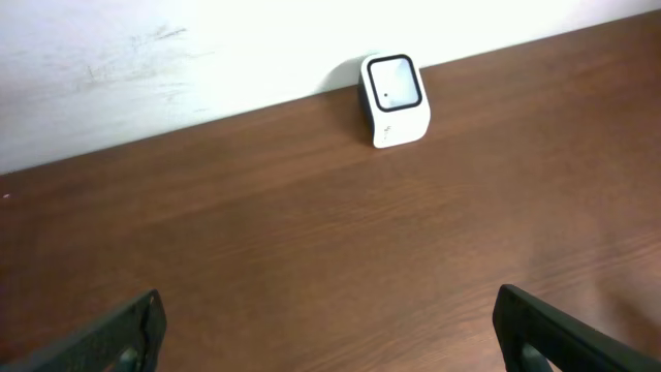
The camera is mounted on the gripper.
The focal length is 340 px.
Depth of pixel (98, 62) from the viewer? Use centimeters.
Roughly 41 cm from the viewpoint.

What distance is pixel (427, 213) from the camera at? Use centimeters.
50 cm.

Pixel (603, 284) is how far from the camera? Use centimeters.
46 cm.

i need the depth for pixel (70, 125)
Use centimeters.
About 47 cm.

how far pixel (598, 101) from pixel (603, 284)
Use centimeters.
I'd say 34 cm.

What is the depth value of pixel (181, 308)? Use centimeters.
The camera is 43 cm from pixel (181, 308).

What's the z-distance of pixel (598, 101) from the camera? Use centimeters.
I'd say 60 cm.

